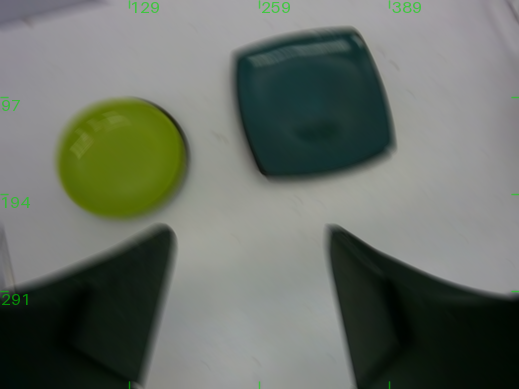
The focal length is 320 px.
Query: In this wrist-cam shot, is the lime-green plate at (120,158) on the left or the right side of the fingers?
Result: left
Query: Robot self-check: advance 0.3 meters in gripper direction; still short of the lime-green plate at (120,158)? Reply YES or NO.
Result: NO
